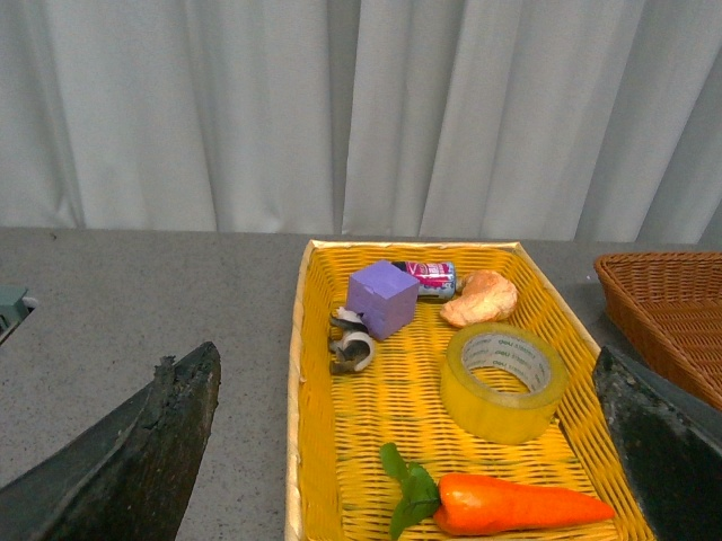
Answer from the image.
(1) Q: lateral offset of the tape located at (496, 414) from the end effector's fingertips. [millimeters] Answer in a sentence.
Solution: The side-to-side move that centers the gripper on the tape located at (496, 414) is 107 millimeters to the right.
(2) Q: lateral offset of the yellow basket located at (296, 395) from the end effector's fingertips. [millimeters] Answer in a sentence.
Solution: The side-to-side move that centers the gripper on the yellow basket located at (296, 395) is 60 millimeters to the left.
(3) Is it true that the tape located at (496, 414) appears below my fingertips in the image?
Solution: Yes.
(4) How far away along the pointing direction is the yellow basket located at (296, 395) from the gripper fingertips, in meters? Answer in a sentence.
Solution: Moving straight along its axis, the tool tip reaches the level of the yellow basket located at (296, 395) after 0.179 meters.
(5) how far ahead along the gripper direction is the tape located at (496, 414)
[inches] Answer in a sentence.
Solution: The forward distance from the fingertips along the approach axis to the tape located at (496, 414) is 7.6 inches.
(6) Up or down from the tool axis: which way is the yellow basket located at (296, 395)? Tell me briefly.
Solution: Go down.
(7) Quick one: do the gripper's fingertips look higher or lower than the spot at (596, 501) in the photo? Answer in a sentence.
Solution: In the photo, the gripper's fingertips appear higher than the spot at (596, 501).
